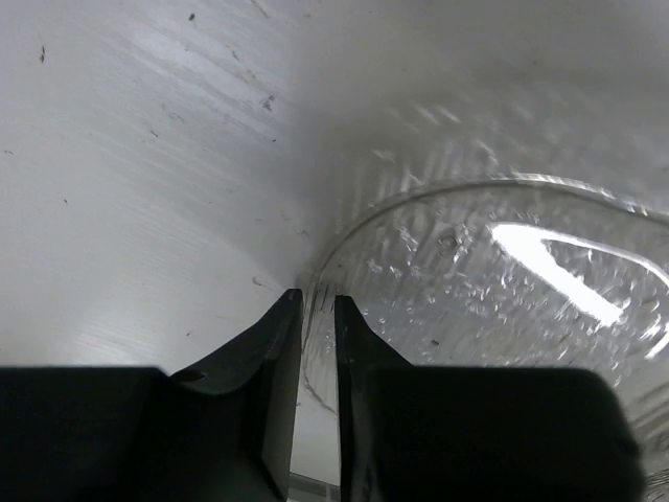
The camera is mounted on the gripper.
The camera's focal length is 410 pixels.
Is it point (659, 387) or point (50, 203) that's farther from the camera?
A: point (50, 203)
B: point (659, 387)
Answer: B
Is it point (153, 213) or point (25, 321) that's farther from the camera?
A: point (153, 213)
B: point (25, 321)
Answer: B
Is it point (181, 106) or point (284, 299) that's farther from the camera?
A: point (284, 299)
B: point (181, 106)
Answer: A
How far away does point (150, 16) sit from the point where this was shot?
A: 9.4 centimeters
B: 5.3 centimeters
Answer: A
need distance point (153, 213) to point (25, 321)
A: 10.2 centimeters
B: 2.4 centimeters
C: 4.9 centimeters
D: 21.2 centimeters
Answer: A
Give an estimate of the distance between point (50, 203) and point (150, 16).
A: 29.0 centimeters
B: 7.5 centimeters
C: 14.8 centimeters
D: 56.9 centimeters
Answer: B
